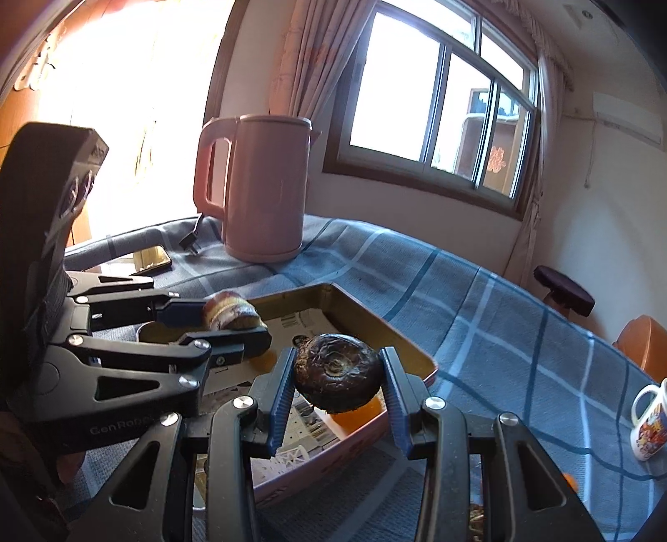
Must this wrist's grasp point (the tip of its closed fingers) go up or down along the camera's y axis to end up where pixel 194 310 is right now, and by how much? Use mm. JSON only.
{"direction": "up", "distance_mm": 23}

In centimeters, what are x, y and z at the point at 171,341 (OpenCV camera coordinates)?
(-13.7, 4.5, 17.7)

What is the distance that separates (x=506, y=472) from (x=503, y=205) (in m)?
2.153

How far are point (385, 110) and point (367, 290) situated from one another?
3.908ft

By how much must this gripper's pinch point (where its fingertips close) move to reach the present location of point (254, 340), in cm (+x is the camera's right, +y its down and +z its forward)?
(-4.6, -0.8, 0.4)

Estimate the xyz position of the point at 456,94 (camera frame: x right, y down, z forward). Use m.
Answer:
(0.748, -1.205, 1.122)

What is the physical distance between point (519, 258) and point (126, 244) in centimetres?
250.4

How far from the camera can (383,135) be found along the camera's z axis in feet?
3.792

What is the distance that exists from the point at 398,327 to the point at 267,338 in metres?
0.194

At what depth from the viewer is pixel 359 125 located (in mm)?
1079

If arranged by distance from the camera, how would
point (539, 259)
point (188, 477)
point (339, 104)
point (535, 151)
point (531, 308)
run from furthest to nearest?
point (539, 259) > point (535, 151) > point (339, 104) > point (531, 308) > point (188, 477)

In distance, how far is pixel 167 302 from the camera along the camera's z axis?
0.413 ft

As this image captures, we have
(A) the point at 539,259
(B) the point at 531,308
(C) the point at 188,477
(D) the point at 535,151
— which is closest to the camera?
(C) the point at 188,477

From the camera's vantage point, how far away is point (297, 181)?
1.198ft

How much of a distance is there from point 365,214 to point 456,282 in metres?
0.970

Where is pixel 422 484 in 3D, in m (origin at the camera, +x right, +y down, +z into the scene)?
(0.059, 0.136, 0.131)

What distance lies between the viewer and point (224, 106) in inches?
29.82

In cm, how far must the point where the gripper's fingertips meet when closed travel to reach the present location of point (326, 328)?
14.3

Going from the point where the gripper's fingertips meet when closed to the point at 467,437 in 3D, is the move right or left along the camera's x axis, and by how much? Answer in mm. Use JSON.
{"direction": "right", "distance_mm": 37}

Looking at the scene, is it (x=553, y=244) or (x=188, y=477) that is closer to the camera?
(x=188, y=477)

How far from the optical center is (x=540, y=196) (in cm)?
159.4

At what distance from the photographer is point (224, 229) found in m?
0.385

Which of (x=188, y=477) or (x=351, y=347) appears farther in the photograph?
(x=351, y=347)

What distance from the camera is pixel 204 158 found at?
318 mm

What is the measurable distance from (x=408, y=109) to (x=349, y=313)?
4.467 ft

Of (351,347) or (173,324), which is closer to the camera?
(351,347)

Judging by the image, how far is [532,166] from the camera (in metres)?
1.502
